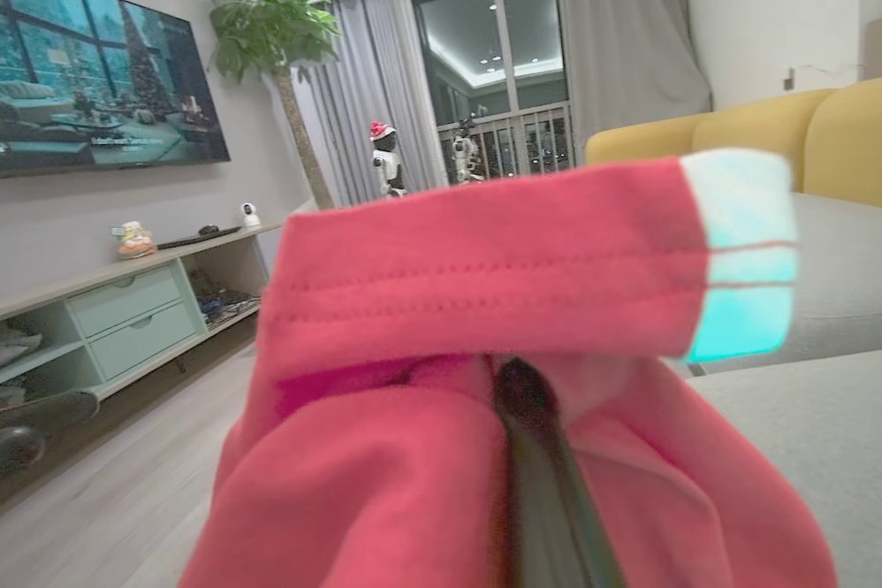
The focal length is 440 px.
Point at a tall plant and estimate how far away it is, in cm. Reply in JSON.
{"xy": [266, 13], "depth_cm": 257.8}
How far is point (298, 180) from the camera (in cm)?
315.1
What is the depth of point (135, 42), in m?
1.952
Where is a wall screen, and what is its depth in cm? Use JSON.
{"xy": [72, 76], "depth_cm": 167.0}
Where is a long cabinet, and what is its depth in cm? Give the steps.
Location: (125, 314)
Endpoints: (89, 273), (126, 385)
Span in the image = sqrt((126 - 89)^2 + (385 - 273)^2) = 118 px
Physical span: about 39.7 cm
Depth = focal length * physical span / span in the image = 440 * 39.7 / 118 = 148.0 cm
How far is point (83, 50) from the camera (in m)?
1.723
